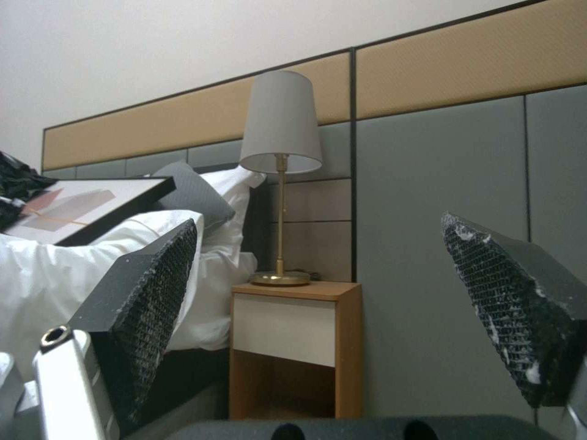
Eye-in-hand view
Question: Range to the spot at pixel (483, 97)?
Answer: roughly 1031 mm

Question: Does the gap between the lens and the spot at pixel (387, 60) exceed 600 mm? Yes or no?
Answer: yes

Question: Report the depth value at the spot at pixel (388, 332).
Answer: roughly 1095 mm

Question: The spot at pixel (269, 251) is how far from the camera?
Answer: roughly 1204 mm

